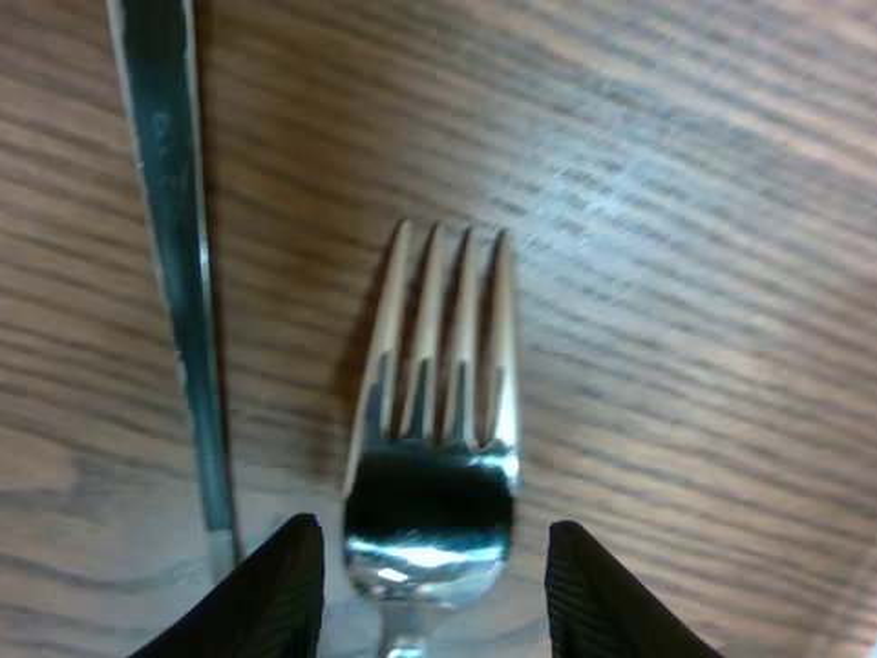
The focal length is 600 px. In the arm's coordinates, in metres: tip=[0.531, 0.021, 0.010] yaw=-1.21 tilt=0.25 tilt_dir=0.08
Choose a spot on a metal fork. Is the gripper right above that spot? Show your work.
Metal fork: pixel (430, 490)
Where the gripper would land: (432, 535)
Error right in the image ≈ 0.000 m
Error up in the image ≈ 0.008 m
Image right, in the arm's axes = (cos(yaw), sin(yaw)) = (cos(-1.21), sin(-1.21)) = (0.353, -0.936)
Image up, in the arm's axes = (-sin(yaw), cos(yaw)) = (0.936, 0.353)
Move = error right × image right + error up × image up = 0.000 × (0.353, -0.936) + 0.008 × (0.936, 0.353) = (0.007, 0.003) m
Goal = tip + move = (0.531, 0.021) + (0.007, 0.003) = (0.538, 0.024) m
Distance to move = √(0.007² + 0.003²) = 0.008 m
Lined up (within 0.02 m)? 0.008 < 0.02, so yes
